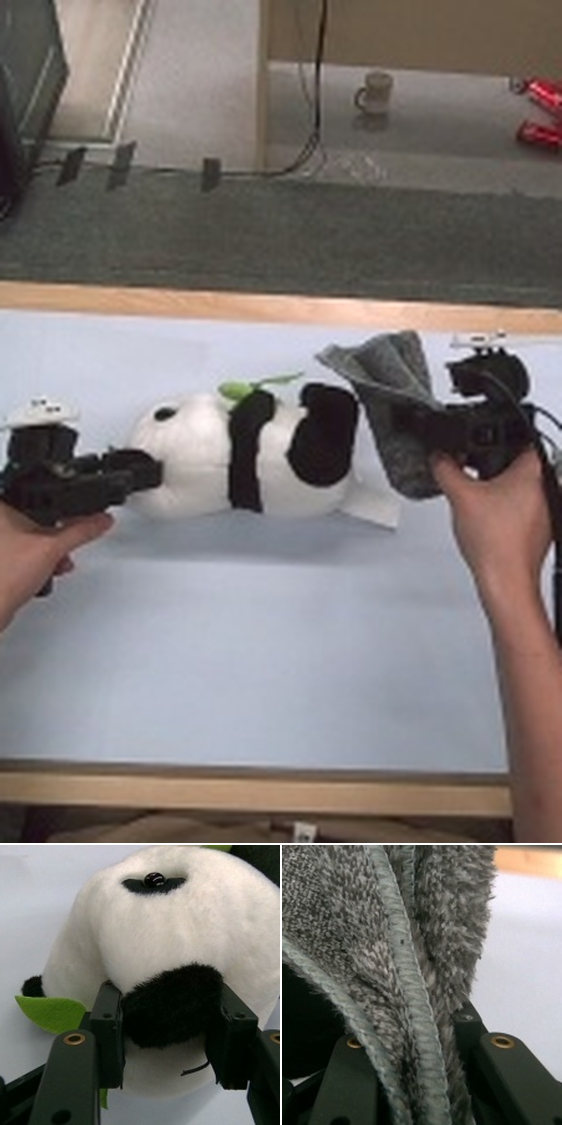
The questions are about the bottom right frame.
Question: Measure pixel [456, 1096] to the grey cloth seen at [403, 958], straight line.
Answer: 4.2 cm.

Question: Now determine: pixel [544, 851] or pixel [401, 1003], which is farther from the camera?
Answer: Pixel [544, 851].

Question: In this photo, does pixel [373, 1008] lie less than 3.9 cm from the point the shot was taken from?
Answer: No.

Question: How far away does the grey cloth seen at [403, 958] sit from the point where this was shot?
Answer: 7.9 cm.

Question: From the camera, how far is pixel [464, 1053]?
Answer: 8.1 cm.

